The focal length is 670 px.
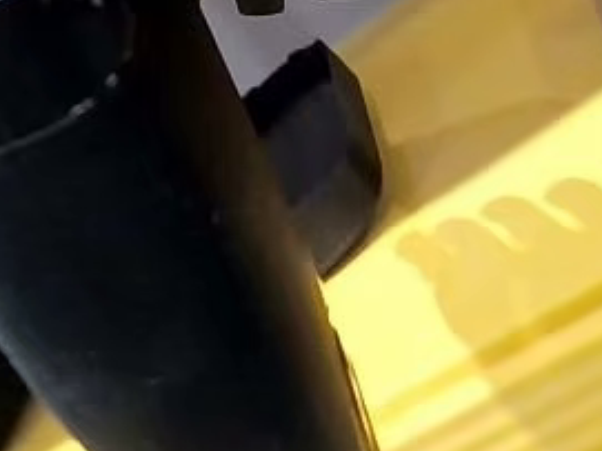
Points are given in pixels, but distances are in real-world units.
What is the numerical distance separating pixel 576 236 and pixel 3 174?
0.219 m

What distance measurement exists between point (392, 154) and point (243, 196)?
12.30 inches

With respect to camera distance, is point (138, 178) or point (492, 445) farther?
point (492, 445)

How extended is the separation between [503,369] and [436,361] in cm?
2.5

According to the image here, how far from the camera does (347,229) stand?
1.032ft

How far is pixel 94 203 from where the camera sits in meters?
0.059

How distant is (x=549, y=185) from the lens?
0.881ft

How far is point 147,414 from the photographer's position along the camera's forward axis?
72 mm

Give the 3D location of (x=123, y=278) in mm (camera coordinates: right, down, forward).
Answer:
(-17, 5, 63)

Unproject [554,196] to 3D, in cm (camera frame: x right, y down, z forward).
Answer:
(9.7, -1.2, 26.2)

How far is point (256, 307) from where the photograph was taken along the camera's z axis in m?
0.070

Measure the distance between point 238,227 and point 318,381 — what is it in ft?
0.079

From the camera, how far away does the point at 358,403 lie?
0.095m

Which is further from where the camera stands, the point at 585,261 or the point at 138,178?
the point at 585,261

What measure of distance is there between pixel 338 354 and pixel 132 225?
0.040 meters

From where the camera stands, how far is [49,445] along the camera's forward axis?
1.288 feet

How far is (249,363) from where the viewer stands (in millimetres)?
71

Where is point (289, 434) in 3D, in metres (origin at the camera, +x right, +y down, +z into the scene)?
(-0.001, 0.023, 0.079)

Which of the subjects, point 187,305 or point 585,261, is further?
point 585,261

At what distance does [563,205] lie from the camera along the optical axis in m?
0.255

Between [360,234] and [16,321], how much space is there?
0.859 ft
